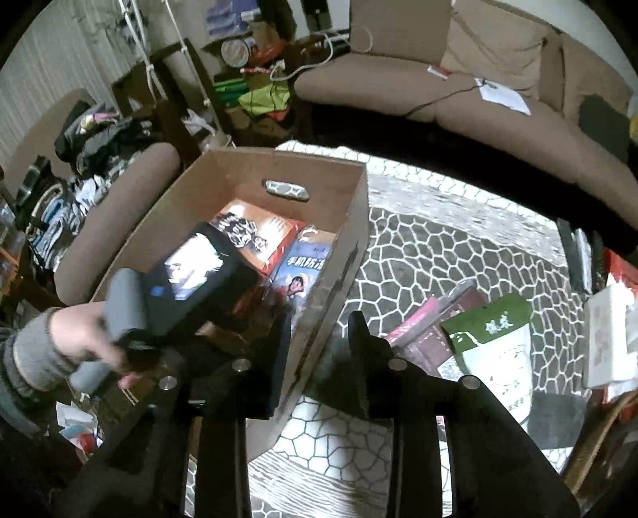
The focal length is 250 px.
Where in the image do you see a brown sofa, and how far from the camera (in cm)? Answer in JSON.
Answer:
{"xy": [459, 103], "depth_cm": 58.6}

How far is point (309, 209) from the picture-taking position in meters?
0.344

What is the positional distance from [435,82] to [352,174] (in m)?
0.826

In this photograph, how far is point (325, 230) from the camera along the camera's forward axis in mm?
360

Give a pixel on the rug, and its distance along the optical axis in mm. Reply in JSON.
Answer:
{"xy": [439, 247], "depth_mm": 343}

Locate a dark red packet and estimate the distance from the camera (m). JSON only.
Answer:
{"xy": [431, 327], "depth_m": 0.287}

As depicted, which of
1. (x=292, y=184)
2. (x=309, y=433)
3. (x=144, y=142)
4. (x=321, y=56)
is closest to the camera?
(x=309, y=433)

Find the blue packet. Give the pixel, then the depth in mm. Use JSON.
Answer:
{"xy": [299, 275], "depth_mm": 323}

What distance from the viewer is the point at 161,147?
0.680m

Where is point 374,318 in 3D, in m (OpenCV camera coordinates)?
(0.076, 0.077, 0.309)

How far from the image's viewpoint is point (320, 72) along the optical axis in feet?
2.674

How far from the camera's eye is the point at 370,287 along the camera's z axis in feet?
1.089

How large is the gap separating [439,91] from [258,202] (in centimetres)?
77.1

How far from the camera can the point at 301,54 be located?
775 mm

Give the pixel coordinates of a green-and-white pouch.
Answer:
(495, 351)

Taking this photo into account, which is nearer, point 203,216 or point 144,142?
point 203,216

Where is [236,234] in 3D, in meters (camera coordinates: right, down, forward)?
(-0.120, -0.037, 0.356)

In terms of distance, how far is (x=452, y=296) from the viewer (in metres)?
0.302

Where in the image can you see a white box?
(610, 339)

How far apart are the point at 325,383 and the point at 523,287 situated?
330mm

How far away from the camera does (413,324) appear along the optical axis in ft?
0.966

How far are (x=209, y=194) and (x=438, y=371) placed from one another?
41.4 cm

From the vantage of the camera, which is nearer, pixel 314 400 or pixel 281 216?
pixel 314 400
